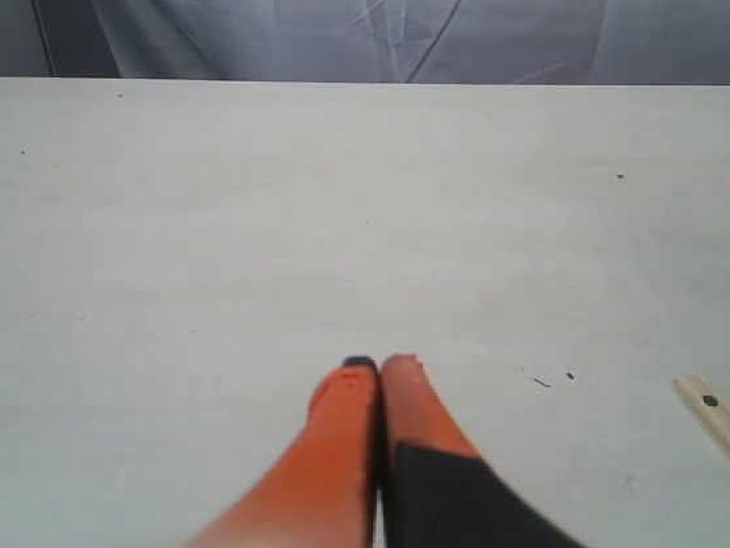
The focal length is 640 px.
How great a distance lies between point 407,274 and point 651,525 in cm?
19.4

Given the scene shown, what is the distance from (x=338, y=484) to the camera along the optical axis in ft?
0.254

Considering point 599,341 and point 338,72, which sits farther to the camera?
point 338,72

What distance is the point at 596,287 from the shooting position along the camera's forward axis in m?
0.416

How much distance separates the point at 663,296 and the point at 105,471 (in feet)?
1.094

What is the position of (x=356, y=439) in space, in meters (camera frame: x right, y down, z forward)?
(-0.001, 0.022, 0.088)

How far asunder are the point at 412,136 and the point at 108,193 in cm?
25.8

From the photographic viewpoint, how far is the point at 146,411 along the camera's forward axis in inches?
12.92

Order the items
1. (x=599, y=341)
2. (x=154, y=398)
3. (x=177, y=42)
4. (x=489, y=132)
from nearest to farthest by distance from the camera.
(x=154, y=398) → (x=599, y=341) → (x=489, y=132) → (x=177, y=42)

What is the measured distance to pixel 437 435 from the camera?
0.292ft

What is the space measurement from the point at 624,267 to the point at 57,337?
0.352m

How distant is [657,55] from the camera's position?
2.602 ft

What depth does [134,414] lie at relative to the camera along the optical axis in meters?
0.327

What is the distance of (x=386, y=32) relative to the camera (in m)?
0.758

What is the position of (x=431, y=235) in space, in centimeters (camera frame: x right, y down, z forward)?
(4.7, -2.7, 45.3)

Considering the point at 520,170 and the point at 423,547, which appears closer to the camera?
the point at 423,547

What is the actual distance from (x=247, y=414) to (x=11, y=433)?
0.359ft

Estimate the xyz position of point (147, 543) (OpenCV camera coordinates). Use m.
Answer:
(-0.089, 0.110, 0.278)

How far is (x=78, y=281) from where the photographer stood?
40.1 centimetres

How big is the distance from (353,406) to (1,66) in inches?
34.73

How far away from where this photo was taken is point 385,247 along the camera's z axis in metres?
0.440

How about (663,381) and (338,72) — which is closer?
(663,381)

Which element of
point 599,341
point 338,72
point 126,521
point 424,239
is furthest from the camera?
point 338,72
